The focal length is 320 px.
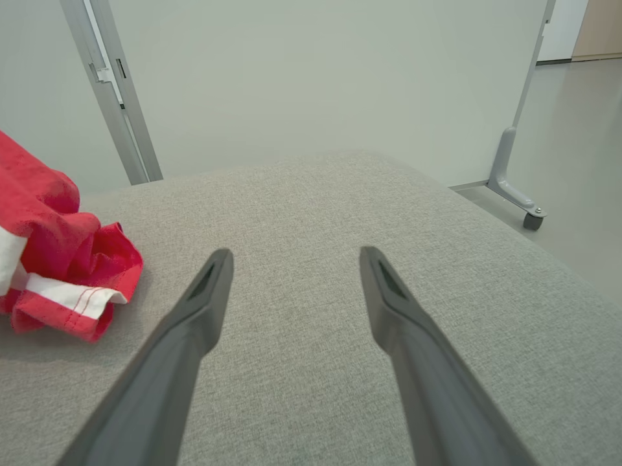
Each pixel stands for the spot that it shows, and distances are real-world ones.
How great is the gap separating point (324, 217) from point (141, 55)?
54.3cm

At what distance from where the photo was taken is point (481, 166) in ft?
3.400

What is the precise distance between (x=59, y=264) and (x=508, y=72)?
1.076 m

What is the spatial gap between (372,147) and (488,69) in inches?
14.01

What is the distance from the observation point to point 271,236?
308 mm

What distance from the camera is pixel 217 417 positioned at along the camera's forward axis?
176 mm

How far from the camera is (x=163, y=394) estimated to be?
0.058 meters

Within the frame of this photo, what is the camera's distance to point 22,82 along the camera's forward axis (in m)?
0.535

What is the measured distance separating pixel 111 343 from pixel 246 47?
2.094 ft

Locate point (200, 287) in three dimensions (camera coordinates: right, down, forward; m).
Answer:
(-0.031, 0.015, 0.087)

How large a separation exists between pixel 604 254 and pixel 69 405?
1.201 m

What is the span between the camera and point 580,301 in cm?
25.8

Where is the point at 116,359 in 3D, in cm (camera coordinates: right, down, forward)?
(-12.8, 8.4, 19.8)

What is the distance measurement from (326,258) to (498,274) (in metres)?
0.144

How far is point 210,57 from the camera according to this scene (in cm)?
63.3

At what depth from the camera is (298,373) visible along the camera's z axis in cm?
19.9

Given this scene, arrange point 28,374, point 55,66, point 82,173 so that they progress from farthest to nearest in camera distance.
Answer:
point 82,173, point 55,66, point 28,374

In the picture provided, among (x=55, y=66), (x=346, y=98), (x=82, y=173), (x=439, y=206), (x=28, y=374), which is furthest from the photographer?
(x=346, y=98)

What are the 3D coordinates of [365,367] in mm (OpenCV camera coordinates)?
(34, 85, 204)

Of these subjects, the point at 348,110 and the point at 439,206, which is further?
the point at 348,110

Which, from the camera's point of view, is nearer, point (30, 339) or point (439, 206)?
point (30, 339)

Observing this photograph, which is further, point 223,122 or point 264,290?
point 223,122

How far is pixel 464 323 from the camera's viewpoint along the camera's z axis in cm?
23.6
